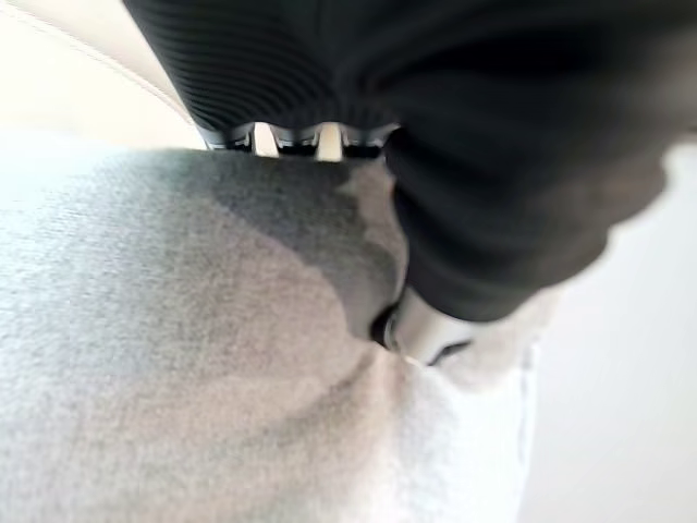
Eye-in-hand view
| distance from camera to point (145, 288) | 3.9 inches. |
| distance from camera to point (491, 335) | 4.6 inches. |
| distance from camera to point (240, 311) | 4.0 inches. |
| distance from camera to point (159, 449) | 3.4 inches. |
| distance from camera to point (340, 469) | 3.8 inches. |
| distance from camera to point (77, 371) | 3.5 inches. |
